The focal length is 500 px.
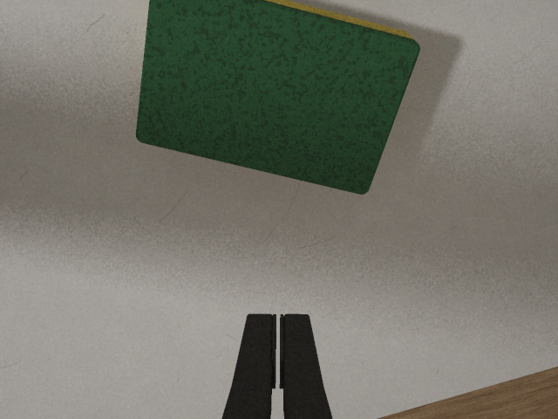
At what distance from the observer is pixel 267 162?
0.219 m

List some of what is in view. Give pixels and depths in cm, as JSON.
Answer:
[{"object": "sponge", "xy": [273, 87], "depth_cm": 20.3}]

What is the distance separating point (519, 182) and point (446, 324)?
9.4 cm

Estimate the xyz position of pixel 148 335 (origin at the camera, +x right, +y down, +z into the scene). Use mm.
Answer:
(-80, 77, 307)

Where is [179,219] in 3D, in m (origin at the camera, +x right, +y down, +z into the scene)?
(-0.053, 0.005, 0.266)

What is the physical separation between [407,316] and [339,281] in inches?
1.85

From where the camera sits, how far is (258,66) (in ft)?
0.654

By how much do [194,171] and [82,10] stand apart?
8.7cm

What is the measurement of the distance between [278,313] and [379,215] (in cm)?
8.6

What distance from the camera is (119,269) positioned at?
0.283m

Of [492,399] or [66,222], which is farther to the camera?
[492,399]

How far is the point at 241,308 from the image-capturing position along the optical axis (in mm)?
293

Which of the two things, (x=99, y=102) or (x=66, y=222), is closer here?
(x=99, y=102)

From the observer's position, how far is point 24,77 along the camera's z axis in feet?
0.762

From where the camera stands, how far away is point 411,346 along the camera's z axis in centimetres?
30.1

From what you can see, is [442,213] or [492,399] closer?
[442,213]

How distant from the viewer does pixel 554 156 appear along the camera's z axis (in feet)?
0.784

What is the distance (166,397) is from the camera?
1.091 ft
